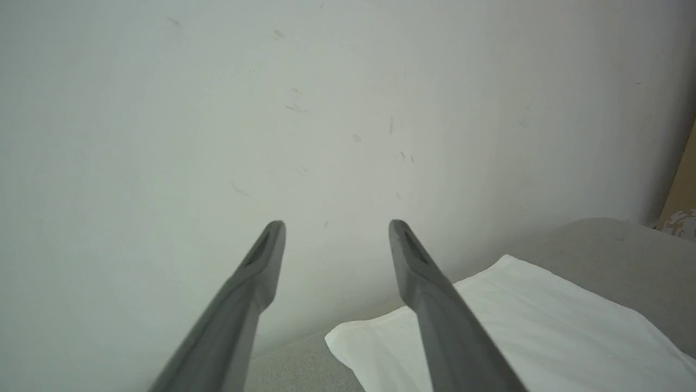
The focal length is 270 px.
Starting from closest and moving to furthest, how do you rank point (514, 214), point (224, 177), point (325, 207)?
point (224, 177) → point (325, 207) → point (514, 214)

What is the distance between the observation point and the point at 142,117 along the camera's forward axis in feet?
1.09

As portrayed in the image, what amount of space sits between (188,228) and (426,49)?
0.46 metres

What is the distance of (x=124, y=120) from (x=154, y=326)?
1.132 ft

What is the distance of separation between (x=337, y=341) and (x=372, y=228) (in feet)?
0.67

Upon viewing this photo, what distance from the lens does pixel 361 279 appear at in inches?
21.19

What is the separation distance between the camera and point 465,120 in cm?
48.2

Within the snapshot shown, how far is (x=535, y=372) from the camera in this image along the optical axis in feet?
0.92

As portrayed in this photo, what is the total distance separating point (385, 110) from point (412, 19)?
13.6 centimetres

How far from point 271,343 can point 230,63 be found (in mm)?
500

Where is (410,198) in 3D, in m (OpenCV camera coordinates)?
(0.119, 0.018, 0.506)

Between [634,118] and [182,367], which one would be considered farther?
[634,118]

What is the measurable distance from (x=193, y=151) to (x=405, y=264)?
14.68 inches

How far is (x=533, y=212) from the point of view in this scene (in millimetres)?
636

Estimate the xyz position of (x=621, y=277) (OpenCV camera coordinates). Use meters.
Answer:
(0.408, 0.132, 0.376)

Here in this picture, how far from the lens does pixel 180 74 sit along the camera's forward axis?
330mm

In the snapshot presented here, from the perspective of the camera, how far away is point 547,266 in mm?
434

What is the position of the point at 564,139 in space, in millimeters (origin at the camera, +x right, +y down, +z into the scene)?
(489, -112, 586)

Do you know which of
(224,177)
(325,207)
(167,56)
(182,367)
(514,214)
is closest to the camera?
(182,367)

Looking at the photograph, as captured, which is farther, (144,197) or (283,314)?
(283,314)

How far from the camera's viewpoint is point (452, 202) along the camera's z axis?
1.779ft

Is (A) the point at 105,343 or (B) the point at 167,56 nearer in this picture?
(B) the point at 167,56

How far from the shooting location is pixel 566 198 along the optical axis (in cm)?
66.1
